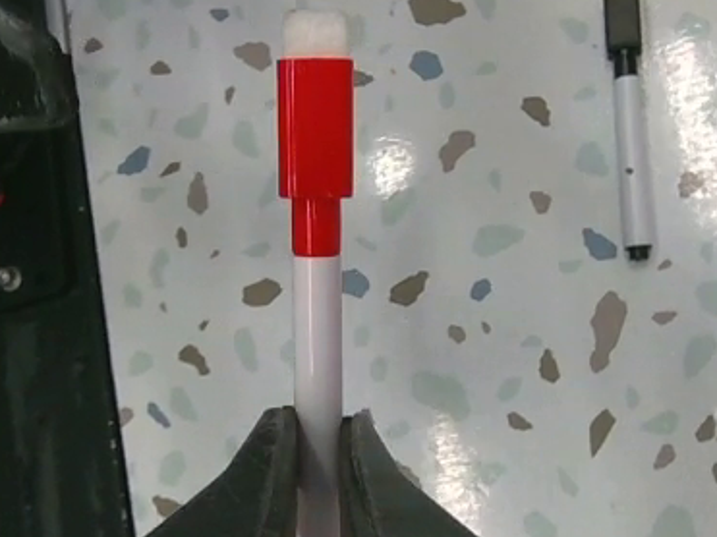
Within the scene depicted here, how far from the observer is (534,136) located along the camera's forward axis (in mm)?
320

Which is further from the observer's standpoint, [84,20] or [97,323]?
[84,20]

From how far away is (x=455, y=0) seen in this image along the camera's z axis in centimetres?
34.2

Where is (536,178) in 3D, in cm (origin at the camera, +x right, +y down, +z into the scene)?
(7.2, -3.6, 31.7)

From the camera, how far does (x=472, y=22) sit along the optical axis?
0.337 metres

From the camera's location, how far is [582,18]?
0.321 metres

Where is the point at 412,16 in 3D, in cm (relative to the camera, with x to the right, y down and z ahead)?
(2.3, -11.1, 34.8)

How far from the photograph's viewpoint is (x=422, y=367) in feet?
1.055

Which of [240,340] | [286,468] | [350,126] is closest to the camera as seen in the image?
[286,468]

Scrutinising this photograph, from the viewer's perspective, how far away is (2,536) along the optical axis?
1.246ft

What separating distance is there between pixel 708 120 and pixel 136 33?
0.278 metres

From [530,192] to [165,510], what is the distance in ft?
0.733

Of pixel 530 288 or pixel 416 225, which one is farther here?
pixel 416 225

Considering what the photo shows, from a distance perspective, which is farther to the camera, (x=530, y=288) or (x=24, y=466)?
(x=24, y=466)

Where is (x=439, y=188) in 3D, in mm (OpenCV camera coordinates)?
(34, -34, 331)

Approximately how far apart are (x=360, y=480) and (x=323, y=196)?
5.1 centimetres

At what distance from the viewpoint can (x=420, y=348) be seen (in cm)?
32.3

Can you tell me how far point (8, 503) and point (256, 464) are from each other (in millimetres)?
335

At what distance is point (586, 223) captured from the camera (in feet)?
1.008

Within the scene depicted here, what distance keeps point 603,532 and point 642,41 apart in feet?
0.629

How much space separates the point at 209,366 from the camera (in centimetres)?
35.8

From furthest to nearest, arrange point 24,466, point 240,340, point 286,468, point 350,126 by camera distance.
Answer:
point 24,466 → point 240,340 → point 350,126 → point 286,468

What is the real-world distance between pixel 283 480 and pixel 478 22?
275 mm
